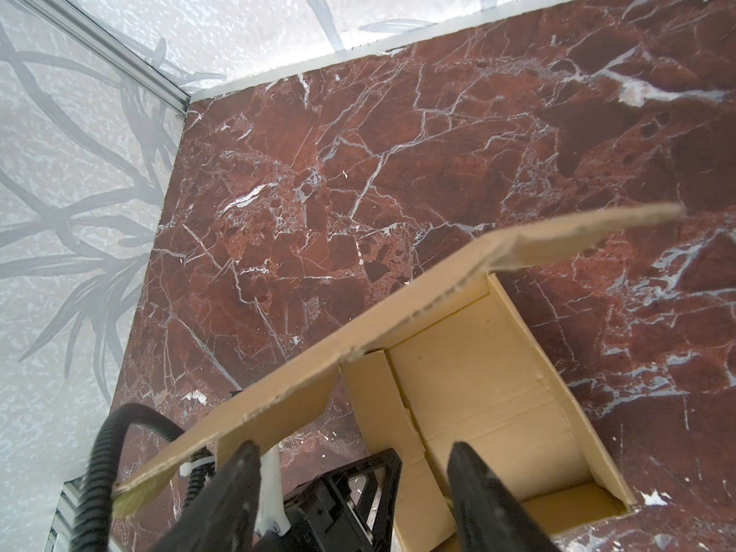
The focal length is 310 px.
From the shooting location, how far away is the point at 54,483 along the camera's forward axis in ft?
1.727

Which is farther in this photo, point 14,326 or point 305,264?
point 14,326

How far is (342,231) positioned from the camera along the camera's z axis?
1.239 feet

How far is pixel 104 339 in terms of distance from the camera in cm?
57.1

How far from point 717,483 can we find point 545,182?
0.749 ft

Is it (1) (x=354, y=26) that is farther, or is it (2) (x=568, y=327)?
(1) (x=354, y=26)

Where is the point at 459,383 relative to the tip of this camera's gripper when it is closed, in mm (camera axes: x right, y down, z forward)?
(88, 40, 192)

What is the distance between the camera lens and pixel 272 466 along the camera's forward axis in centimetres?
21.5

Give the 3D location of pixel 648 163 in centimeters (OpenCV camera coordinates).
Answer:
(22.3, -8.4, 26.3)

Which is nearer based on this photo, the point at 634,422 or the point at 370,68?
the point at 634,422

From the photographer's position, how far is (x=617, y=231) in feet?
0.862

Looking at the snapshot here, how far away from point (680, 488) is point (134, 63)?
0.868 metres

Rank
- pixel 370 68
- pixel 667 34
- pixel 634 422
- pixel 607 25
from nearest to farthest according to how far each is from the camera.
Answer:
1. pixel 634 422
2. pixel 667 34
3. pixel 607 25
4. pixel 370 68

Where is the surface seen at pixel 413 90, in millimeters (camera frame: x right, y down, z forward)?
(52, -205, 373)

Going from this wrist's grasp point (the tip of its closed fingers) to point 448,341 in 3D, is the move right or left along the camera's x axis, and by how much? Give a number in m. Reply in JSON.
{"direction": "right", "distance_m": 0.080}

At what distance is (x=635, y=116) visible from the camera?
0.273m

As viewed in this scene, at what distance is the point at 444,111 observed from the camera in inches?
13.78

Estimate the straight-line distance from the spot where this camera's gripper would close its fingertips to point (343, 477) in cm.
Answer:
14.8

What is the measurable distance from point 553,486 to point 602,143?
0.267 m

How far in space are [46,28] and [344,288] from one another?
613 millimetres

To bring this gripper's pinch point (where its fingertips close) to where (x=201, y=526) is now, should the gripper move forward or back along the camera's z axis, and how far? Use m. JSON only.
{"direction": "back", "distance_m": 0.032}

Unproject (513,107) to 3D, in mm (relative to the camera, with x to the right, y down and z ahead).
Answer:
(143, -156, 318)

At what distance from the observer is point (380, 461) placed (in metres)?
0.250

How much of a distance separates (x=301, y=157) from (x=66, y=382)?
56.8cm

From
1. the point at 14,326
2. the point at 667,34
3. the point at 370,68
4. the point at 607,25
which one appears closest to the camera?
the point at 667,34

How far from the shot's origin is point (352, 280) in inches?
14.13

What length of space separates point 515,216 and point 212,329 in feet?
1.354
